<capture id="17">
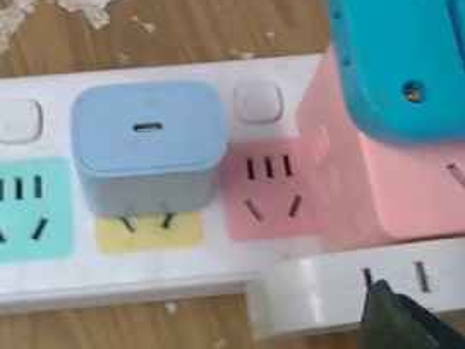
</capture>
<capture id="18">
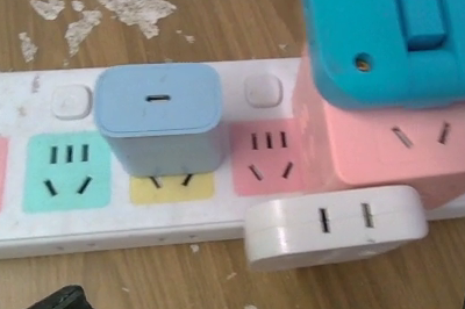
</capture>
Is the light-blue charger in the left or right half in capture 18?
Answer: Right.
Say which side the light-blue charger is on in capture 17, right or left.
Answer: Left.
